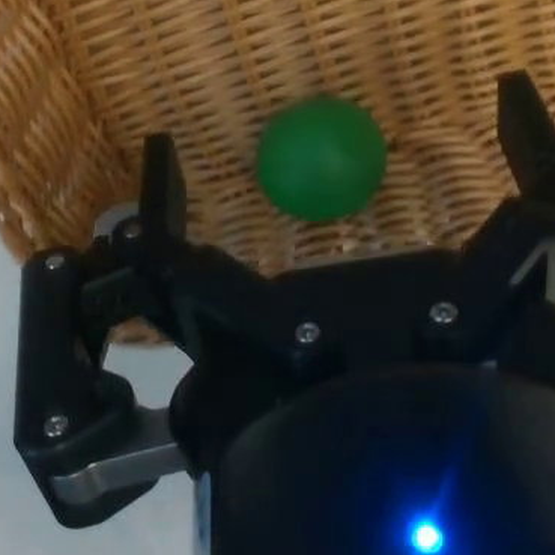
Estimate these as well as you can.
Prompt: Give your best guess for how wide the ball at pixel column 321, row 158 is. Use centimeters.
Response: Something like 4.4 cm.

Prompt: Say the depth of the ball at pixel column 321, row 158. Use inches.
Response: It's about 11.9 in away.

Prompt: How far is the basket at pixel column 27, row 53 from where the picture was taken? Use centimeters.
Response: That's 30.2 cm.

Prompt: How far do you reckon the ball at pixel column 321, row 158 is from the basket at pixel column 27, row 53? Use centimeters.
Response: It comes to 10.3 cm.

